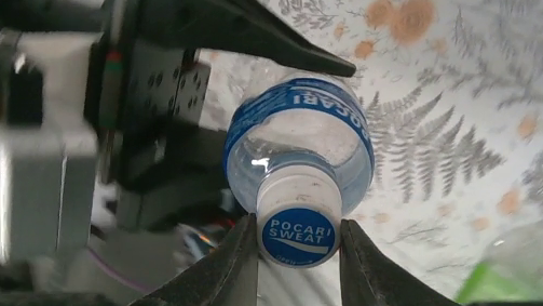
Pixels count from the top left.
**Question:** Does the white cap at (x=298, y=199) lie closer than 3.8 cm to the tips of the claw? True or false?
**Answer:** true

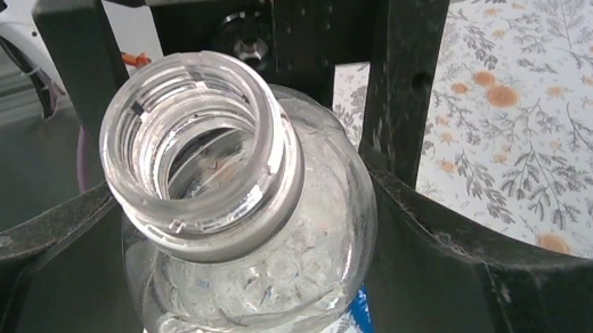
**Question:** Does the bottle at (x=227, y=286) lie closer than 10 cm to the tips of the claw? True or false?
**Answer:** true

